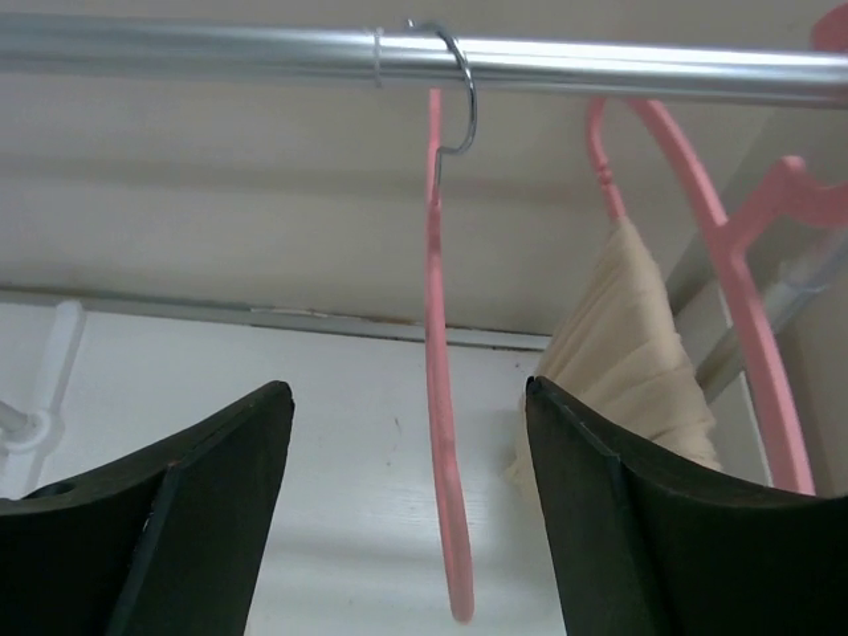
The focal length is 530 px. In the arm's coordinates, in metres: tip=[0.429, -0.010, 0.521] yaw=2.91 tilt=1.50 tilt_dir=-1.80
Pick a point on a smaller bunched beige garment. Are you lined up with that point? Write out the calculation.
Smaller bunched beige garment: pixel (623, 345)
Where the gripper would land if lowered vertically: (417, 612)
Offset right in the image ≈ 0.141 m
Offset up in the image ≈ 0.122 m
Image right, in the arm's axes = (cos(yaw), sin(yaw)) = (cos(2.91), sin(2.91)) = (-0.973, 0.230)
Image up, in the arm's axes = (-sin(yaw), cos(yaw)) = (-0.230, -0.973)
Move = offset right * image right + offset up * image up = 0.141 * (-0.973, 0.230) + 0.122 * (-0.230, -0.973) = (-0.165, -0.086) m
Target = tip + move = (0.429, -0.010) + (-0.165, -0.086) = (0.264, -0.096) m
Distance to move = sqrt((-0.165)^2 + (-0.086)^2) = 0.186 m
Lined up (within 0.02 m)? 0.186 >= 0.02, so no
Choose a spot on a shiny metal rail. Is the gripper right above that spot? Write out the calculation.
Shiny metal rail: pixel (199, 47)
Where the gripper would land if lowered vertically: (417, 612)
Offset right in the image ≈ -0.073 m
Offset up in the image ≈ 0.111 m
Image right, in the arm's axes = (cos(yaw), sin(yaw)) = (cos(2.91), sin(2.91)) = (-0.973, 0.230)
Image up, in the arm's axes = (-sin(yaw), cos(yaw)) = (-0.230, -0.973)
Move = offset right * image right + offset up * image up = -0.073 * (-0.973, 0.230) + 0.111 * (-0.230, -0.973) = (0.045, -0.125) m
Target = tip + move = (0.429, -0.010) + (0.045, -0.125) = (0.474, -0.135) m
Distance to move = sqrt(0.045^2 + (-0.125)^2) = 0.133 m
Lined up (within 0.02 m)? 0.133 >= 0.02, so no
